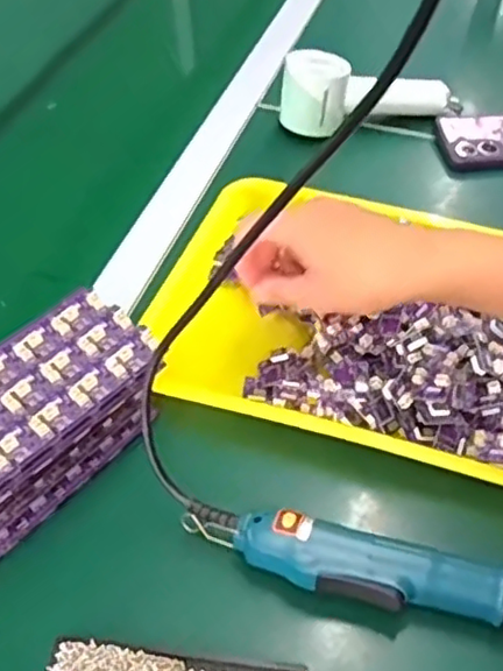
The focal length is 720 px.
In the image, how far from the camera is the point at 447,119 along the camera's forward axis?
0.742 meters

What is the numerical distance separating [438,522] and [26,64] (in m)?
1.171

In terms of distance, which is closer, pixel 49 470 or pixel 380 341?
pixel 49 470

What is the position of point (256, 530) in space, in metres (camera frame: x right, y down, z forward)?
(0.003, 0.114, 0.414)

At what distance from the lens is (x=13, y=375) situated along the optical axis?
45.0cm

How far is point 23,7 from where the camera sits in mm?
1320

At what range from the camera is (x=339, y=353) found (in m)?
0.523

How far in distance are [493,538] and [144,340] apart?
0.831 ft

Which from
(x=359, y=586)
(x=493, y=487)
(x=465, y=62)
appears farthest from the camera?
(x=465, y=62)

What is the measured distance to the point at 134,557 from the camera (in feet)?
1.576

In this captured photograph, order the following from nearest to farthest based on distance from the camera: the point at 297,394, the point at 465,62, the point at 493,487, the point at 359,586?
the point at 359,586 → the point at 493,487 → the point at 297,394 → the point at 465,62

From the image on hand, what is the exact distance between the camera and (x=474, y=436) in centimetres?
47.4

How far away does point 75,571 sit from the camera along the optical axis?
1.529ft

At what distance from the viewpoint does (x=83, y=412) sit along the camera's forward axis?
0.438 meters

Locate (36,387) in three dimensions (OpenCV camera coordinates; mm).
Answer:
(-129, 32, 444)

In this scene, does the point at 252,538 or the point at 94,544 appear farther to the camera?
the point at 94,544

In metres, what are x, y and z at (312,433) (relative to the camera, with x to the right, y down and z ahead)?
(0.040, 0.065, 0.470)

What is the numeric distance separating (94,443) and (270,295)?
154 millimetres

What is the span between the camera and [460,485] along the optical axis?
0.445 meters

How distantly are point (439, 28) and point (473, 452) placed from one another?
0.879 metres

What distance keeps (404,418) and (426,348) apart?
5.5 centimetres

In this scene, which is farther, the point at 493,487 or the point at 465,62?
the point at 465,62

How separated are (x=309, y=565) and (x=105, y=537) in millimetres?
152
